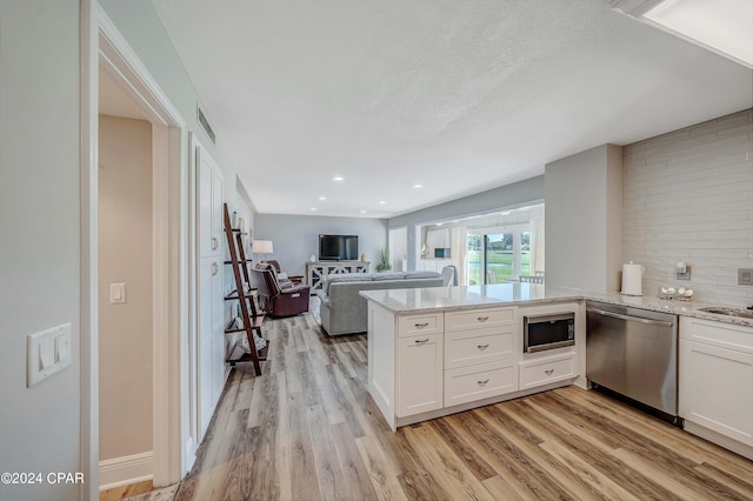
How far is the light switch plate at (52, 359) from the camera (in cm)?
67.3
